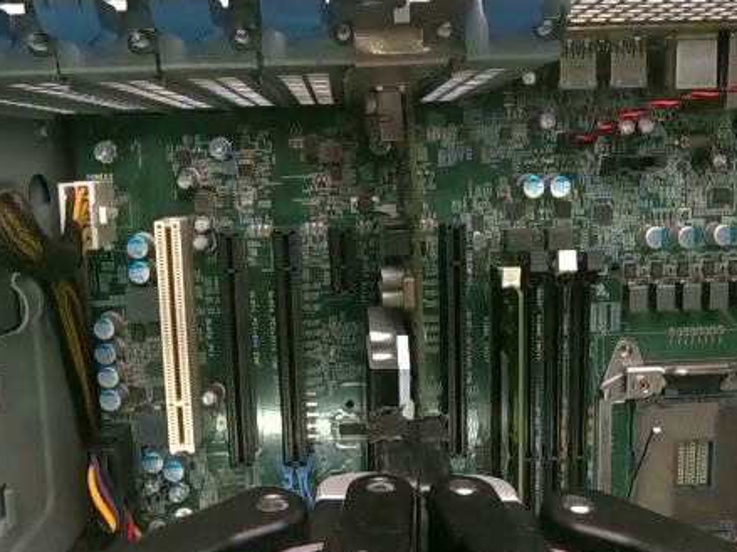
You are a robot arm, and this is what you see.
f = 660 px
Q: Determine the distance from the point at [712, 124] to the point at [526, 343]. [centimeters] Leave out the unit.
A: 10.8
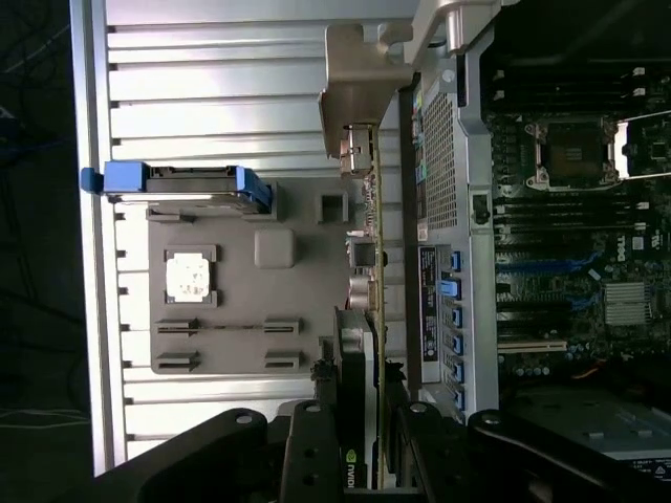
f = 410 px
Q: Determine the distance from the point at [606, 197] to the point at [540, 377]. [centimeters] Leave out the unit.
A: 20.0
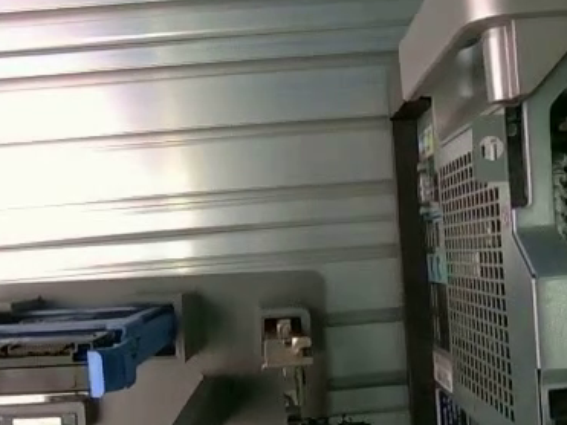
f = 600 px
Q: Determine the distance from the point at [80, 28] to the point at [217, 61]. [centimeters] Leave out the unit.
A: 8.7
